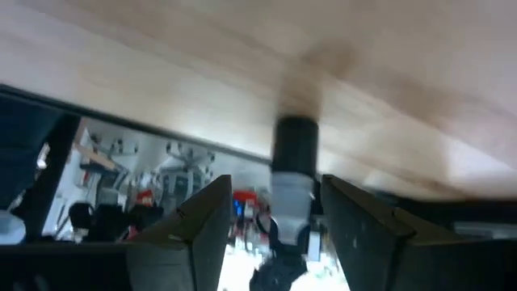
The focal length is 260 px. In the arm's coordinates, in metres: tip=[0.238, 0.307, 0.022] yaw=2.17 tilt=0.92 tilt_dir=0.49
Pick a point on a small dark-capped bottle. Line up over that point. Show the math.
Small dark-capped bottle: pixel (292, 175)
Going straight down, the gripper lands at: (290, 126)
Error right in the image ≈ 0.002 m
Error up in the image ≈ 0.008 m (measured parallel to the ground, though from here the point appears below the landing spot)
Image right, in the arm's axes = (cos(yaw), sin(yaw)) = (cos(2.17), sin(2.17)) = (-0.564, 0.826)
Image up, in the arm's axes = (-sin(yaw), cos(yaw)) = (-0.826, -0.564)
Move = error right × image right + error up × image up = 0.002 × (-0.564, 0.826) + 0.008 × (-0.826, -0.564) = (-0.008, -0.003) m
Target = tip + move = (0.238, 0.307) + (-0.008, -0.003) = (0.230, 0.304) m
Length of the move = √((-0.008)² + (-0.003)²) = 0.009 m
Lined up already (within 0.02 m)? 0.009 < 0.02, so yes
